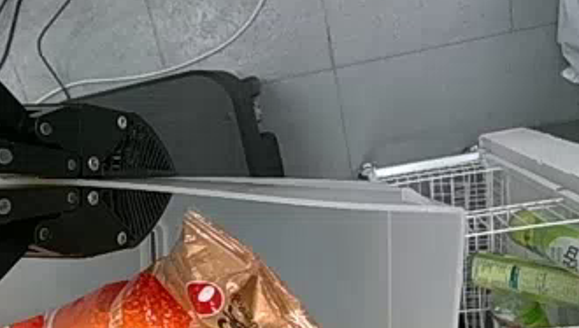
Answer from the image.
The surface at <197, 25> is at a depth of 93.1 cm.
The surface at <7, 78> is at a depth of 100.4 cm.
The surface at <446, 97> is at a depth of 91.4 cm.
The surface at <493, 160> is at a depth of 79.6 cm.
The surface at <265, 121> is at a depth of 96.7 cm.
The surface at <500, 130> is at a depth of 91.9 cm.
